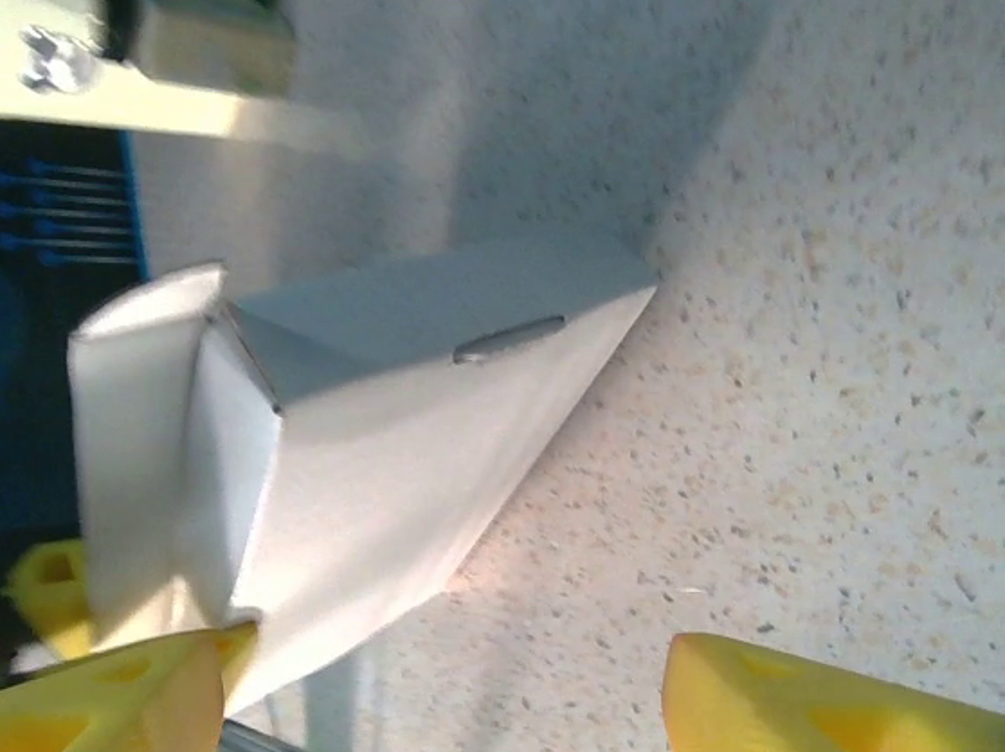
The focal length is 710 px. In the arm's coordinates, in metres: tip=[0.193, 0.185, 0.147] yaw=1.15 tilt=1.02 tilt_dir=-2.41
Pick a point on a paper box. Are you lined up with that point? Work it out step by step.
Paper box: at (298, 450)
Spot straight below the gripper: (913, 517)
Offset right in the picture: about -0.061 m
Offset up in the picture: about 0.021 m
Picture right, in the arm's axes = (cos(yaw), sin(yaw)) = (cos(1.15), sin(1.15)) = (0.408, 0.913)
Picture up, in the arm's axes = (-sin(yaw), cos(yaw)) = (-0.913, 0.408)
Move = offset right * picture right + offset up * picture up = -0.061 * (0.408, 0.913) + 0.021 * (-0.913, 0.408) = (-0.044, -0.047) m
Target = tip + move = (0.193, 0.185) + (-0.044, -0.047) = (0.149, 0.138) m
Length of the move = sqrt((-0.044)^2 + (-0.047)^2) = 0.064 m
Lined up (within 0.02 m)? 0.064 >= 0.02, so no
